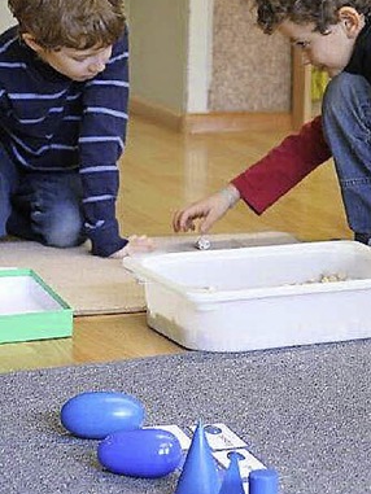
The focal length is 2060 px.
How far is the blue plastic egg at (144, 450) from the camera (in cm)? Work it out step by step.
Edges: (96, 453), (182, 453)
Real size ≈ 9.7 cm
Size in the image = 182 − 96 = 86 px
Depth = focal length × real size / size in the image = 2060 × 9.7 / 86 = 232.3 cm
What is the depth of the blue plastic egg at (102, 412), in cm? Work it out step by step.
Edges: (59, 416), (144, 411)
Real size ≈ 10.1 cm
Size in the image = √((144 − 59)² + (416 − 411)²) = 85 px
Depth = focal length × real size / size in the image = 2060 × 10.1 / 85 = 244.8 cm
